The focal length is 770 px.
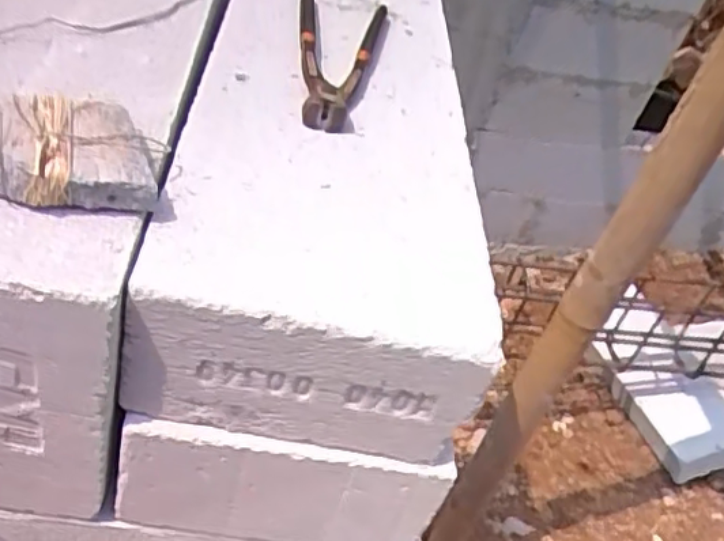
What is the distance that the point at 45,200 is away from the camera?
1.270ft

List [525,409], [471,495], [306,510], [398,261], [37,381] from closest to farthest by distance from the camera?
1. [37,381]
2. [398,261]
3. [306,510]
4. [525,409]
5. [471,495]

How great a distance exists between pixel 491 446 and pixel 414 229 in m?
1.059

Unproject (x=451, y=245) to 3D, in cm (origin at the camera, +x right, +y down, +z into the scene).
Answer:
(5.2, -1.5, 45.5)

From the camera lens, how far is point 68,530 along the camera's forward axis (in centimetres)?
49.4

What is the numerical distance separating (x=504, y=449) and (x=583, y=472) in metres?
0.523

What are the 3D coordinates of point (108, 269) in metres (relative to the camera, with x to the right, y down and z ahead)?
(-0.126, 0.000, 0.378)

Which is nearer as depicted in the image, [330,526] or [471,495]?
[330,526]

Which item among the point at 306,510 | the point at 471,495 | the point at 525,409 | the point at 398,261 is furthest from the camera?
the point at 471,495

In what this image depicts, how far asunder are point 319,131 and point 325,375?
18.2 cm

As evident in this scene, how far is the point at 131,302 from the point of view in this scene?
0.379 meters

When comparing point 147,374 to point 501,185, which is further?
point 501,185

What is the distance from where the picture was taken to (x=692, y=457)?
1.819 metres

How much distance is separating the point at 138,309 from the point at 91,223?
0.174 feet

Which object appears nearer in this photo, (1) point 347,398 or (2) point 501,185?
(1) point 347,398

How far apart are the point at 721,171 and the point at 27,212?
208.6cm

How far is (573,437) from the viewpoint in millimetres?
1969

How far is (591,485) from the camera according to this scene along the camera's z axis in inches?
73.26

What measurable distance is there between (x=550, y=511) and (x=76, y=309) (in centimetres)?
169.3

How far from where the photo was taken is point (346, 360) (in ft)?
1.327

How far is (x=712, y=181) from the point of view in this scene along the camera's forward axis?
2.113 metres

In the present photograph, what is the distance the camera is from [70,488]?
466 millimetres

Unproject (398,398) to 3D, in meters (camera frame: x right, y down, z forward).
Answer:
(0.019, 0.070, 0.425)
